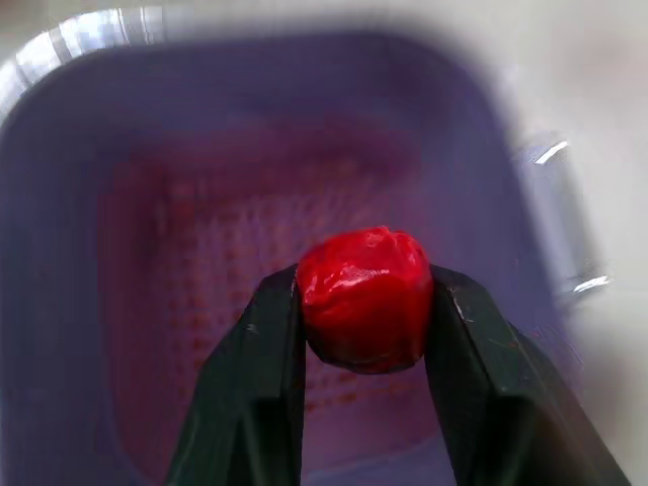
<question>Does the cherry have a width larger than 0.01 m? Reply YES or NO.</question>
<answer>YES</answer>
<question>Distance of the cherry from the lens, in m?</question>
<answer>0.072 m</answer>
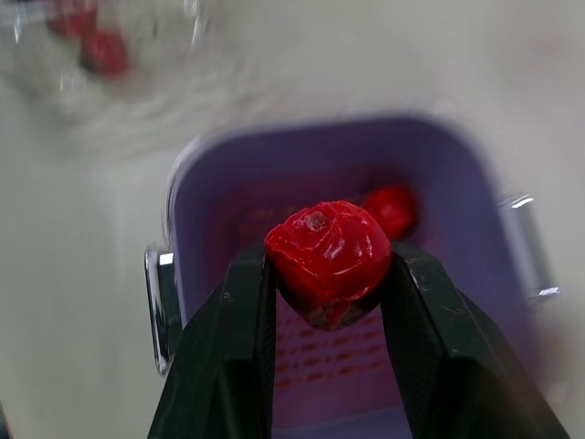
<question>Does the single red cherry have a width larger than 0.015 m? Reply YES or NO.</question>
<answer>YES</answer>
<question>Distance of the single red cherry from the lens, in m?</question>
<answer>0.075 m</answer>
